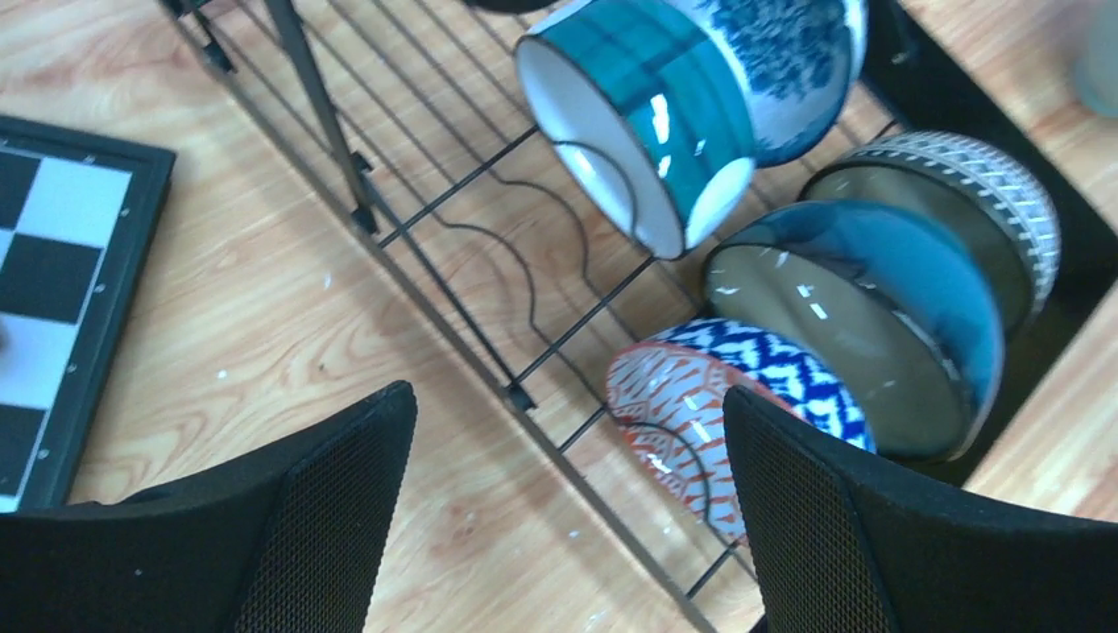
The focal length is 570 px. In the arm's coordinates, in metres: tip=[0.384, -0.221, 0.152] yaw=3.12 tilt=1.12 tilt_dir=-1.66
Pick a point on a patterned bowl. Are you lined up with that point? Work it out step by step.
Patterned bowl: at (673, 375)
Spot straight below the gripper: (526, 425)
Error right in the image ≈ 0.050 m
Error up in the image ≈ 0.015 m
Image right, in the arm's axes = (cos(yaw), sin(yaw)) = (cos(3.12), sin(3.12)) = (-1.000, 0.022)
Image up, in the arm's axes = (-sin(yaw), cos(yaw)) = (-0.022, -1.000)
Move = error right × image right + error up × image up = 0.050 × (-1.000, 0.022) + 0.015 × (-0.022, -1.000) = (-0.050, -0.014) m
Goal = tip + move = (0.384, -0.221) + (-0.050, -0.014) = (0.334, -0.235) m
Distance to move = √((-0.050)² + (-0.014)²) = 0.052 m
Lined up (within 0.02 m)? 0.052 ≥ 0.02, so no
